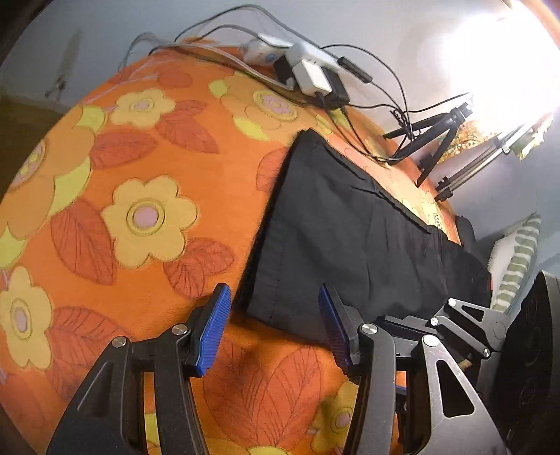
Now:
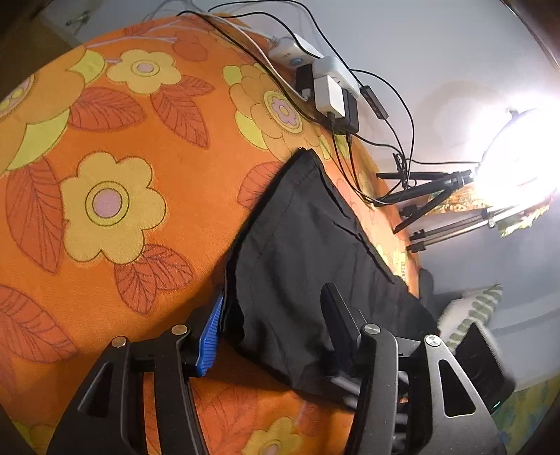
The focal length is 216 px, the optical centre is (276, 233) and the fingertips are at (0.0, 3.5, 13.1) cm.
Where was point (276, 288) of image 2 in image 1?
[312, 253]
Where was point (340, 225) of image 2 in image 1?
[359, 188]
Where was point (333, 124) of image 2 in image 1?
[324, 101]
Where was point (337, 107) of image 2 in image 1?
[322, 86]
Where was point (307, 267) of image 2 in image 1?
[337, 230]
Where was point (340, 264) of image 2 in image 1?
[368, 222]
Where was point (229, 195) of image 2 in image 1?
[248, 185]
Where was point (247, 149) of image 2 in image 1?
[253, 144]
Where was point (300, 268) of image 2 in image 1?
[330, 232]
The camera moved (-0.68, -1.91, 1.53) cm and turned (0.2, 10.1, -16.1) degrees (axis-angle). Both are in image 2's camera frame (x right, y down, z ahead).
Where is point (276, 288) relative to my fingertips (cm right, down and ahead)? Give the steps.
Same point in image 1: (312, 253)
Lens distortion: small
Without the rotation = (312, 253) rotated by (-0.2, -10.1, 16.1) degrees = (267, 257)
Shift in y = 257 − 288 = -31 px
Pixels from centre = 257 − 233 = 24 px
Depth = (focal length × move down − pixels from centre × move ahead) ÷ shift = (216 × (-1.91) − 24 × 1.53) ÷ (-31) = (-412.56 − 36.72) ÷ (-31) = -449.28 ÷ (-31) = 14.5 cm
Right of the camera = (x − centre x) × depth ÷ focal length = (276 − 276) × 14.5 ÷ 216 = 0.0 cm
Down from the camera = (y − centre y) × depth ÷ focal length = (288 − 233) × 14.5 ÷ 216 = 3.7 cm
Offset = (right, down, depth) − fingertips = (0.0, 3.7, 14.5) − (0.0, 3.5, 13.1) = (0.0, 0.2, 1.4) cm
Between the fingers? maybe
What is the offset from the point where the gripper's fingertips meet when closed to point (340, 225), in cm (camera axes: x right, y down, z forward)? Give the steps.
Same point in image 1: (359, 188)
Lens distortion: too large to triangulate
Depth ≈ 21.6 cm
Right of the camera ≈ 6.7 cm
Down from the camera ≈ -0.7 cm
Offset = (right, down, depth) − fingertips = (6.7, -0.7, 21.6) − (0.0, 3.5, 13.1) = (6.7, -4.2, 8.5) cm
Between the fingers? no
